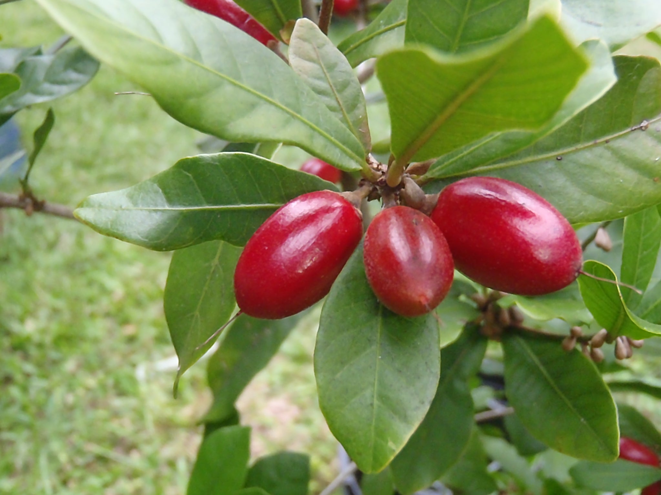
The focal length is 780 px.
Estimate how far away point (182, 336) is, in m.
0.149
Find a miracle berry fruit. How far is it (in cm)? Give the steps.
Location: (507, 236)
Edges: (439, 197), (576, 276)
Apparent size = √((576 - 439)² + (276 - 197)²) = 158 px
True size ≈ 2.4 cm
Distance = focal length × true size / apparent size = 780 × 2.4 / 158 = 11.8 cm
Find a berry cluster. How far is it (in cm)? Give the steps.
Location: (406, 245)
Edges: (239, 258), (575, 235)
Apparent size = √((575 - 239)² + (258 - 235)²) = 337 px
True size ≈ 5.0 cm
Distance = focal length × true size / apparent size = 780 × 5.0 / 337 = 11.6 cm
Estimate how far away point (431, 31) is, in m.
0.113
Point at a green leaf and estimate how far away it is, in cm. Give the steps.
Location: (198, 202)
Edges: (80, 220), (334, 186)
Apparent size = √((334 - 80)² + (220 - 186)²) = 256 px
True size ≈ 4.1 cm
Distance = focal length × true size / apparent size = 780 × 4.1 / 256 = 12.5 cm
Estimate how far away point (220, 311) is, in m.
0.149
